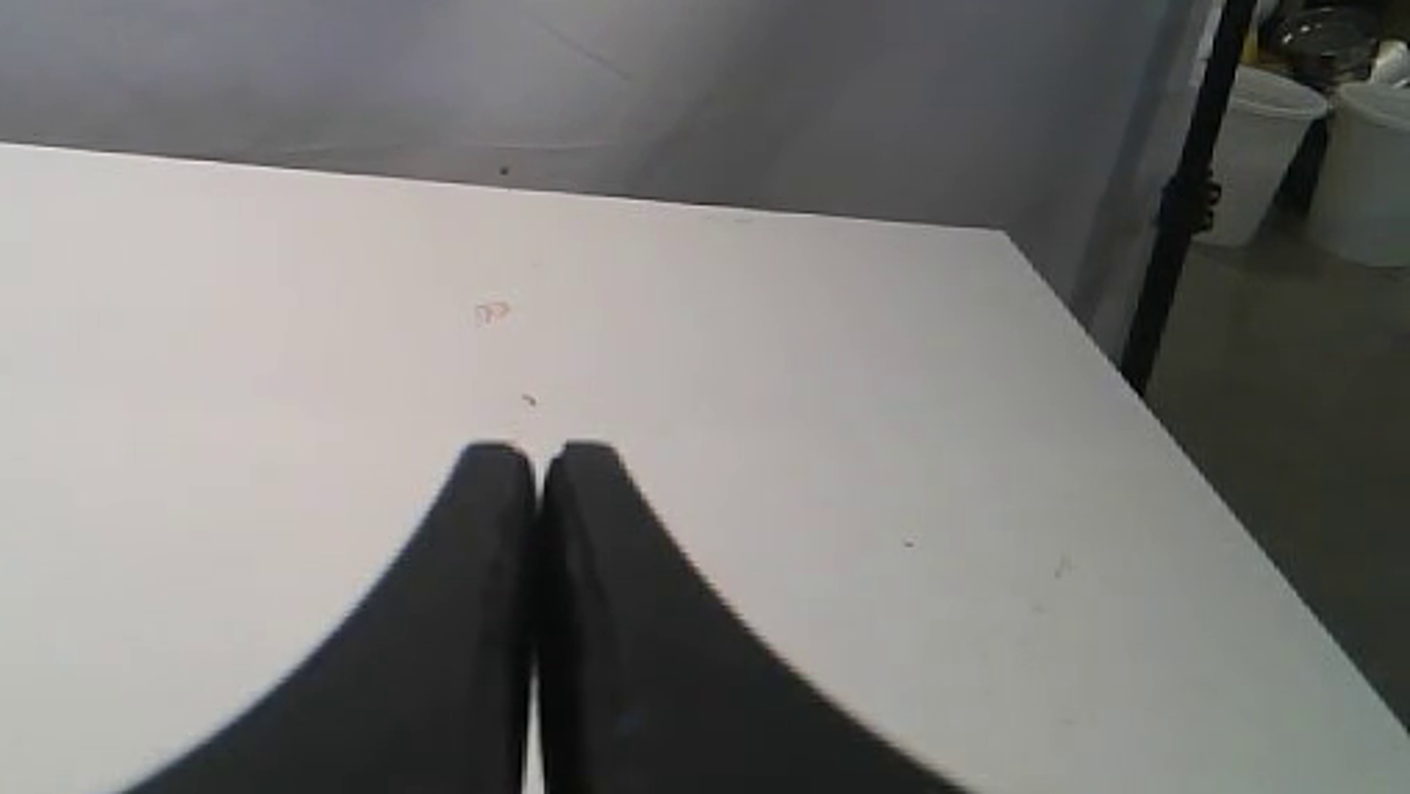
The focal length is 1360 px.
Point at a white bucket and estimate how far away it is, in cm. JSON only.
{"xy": [1364, 187], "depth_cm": 258.2}
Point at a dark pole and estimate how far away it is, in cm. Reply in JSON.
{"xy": [1192, 187], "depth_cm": 96.5}
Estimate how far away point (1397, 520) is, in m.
1.813
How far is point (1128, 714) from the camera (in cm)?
41.3
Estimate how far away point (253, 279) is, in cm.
58.9
